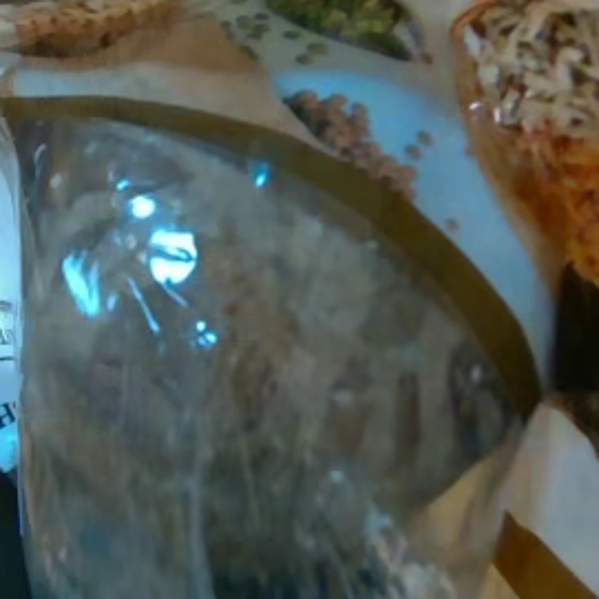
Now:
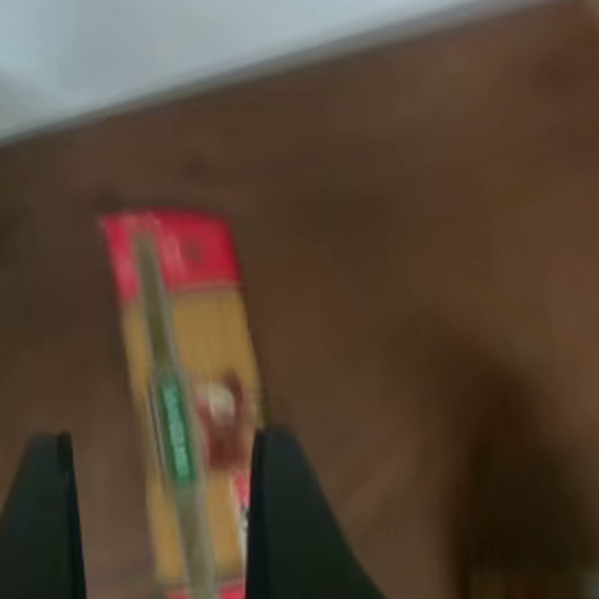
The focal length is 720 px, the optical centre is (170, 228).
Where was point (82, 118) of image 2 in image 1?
out of view
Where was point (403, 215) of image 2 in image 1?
out of view
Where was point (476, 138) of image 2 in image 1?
out of view
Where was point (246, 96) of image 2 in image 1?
out of view
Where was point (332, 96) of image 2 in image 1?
out of view
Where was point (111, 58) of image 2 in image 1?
out of view
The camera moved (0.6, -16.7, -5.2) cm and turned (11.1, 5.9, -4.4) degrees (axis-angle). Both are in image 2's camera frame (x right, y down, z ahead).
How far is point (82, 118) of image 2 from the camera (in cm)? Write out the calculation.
Same point in image 1: out of view, so can't triangulate
Estimated depth ≈ 59.2 cm
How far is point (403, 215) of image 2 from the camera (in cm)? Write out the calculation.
Same point in image 1: out of view, so can't triangulate
Estimated depth ≈ 54.9 cm
